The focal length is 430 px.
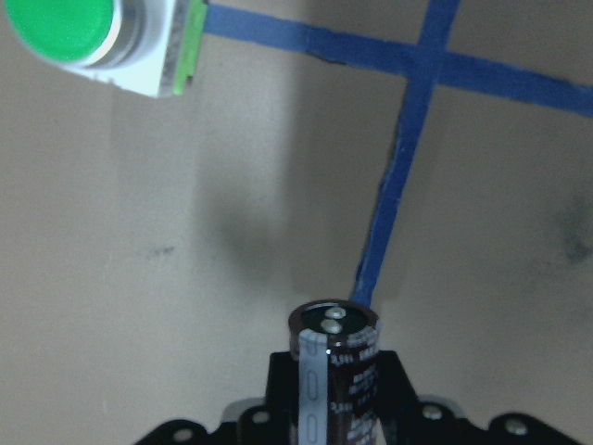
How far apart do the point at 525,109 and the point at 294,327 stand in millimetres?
113

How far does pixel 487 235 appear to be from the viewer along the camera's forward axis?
0.559 feet

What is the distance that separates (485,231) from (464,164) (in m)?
0.029

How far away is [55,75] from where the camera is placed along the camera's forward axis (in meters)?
0.158

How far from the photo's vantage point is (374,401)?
0.134 meters

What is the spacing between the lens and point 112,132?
0.165 metres

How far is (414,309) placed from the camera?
7.21 inches

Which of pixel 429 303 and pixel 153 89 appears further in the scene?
pixel 429 303

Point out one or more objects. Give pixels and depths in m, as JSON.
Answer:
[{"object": "green cap", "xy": [92, 42], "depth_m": 0.096}, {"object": "capacitor", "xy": [335, 367], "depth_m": 0.124}]

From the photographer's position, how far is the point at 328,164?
164 mm

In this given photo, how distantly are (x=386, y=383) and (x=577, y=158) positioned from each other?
0.109 meters

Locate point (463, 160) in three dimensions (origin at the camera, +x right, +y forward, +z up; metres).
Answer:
(0.061, 0.161, 0.023)

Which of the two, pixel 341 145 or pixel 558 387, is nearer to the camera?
pixel 341 145

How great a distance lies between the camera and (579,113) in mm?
153

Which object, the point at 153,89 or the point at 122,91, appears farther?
the point at 122,91

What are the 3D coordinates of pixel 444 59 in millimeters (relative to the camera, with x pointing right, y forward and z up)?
(50, 150, 57)

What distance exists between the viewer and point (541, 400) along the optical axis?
0.197 m
